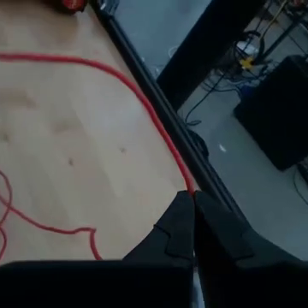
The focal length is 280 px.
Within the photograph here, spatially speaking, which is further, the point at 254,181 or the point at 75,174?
the point at 254,181

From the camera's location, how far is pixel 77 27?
45.5cm

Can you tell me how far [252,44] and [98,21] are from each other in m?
2.178

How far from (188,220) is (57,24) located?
450mm

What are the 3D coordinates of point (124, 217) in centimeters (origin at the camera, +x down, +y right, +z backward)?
(7.1, -3.2, -30.9)

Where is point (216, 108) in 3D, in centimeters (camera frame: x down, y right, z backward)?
(-34.6, 47.8, -208.7)

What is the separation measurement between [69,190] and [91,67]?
0.209 metres

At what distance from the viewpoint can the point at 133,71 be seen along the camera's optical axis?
0.457m

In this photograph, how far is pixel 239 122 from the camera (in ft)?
6.977

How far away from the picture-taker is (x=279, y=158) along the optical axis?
198.8 cm

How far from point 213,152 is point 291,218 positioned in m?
0.683

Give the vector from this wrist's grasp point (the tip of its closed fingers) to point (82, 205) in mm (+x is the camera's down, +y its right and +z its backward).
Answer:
(35, -90, -185)

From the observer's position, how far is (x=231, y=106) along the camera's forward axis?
7.260ft

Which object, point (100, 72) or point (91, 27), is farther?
point (91, 27)

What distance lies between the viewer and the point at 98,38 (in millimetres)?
470

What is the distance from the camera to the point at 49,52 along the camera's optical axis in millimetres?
392

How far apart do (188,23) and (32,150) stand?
2.779 metres

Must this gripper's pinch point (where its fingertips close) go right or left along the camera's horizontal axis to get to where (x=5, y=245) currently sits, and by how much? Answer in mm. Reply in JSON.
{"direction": "left", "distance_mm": 142}

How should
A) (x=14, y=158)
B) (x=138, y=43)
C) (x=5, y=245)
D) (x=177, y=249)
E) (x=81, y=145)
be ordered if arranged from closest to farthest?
(x=177, y=249) → (x=5, y=245) → (x=14, y=158) → (x=81, y=145) → (x=138, y=43)

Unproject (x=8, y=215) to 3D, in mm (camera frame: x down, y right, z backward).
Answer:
(55, -131, -254)

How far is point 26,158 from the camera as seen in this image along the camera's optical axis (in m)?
0.292

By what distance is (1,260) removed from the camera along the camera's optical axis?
23.3 centimetres

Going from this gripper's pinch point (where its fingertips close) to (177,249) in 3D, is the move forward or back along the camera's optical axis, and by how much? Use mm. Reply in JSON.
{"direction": "back", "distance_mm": 48}

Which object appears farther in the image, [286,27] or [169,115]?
[286,27]

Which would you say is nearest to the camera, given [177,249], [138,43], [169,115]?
[177,249]

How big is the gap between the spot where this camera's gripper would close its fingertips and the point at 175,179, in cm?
27.1

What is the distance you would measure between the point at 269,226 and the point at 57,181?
1615 millimetres
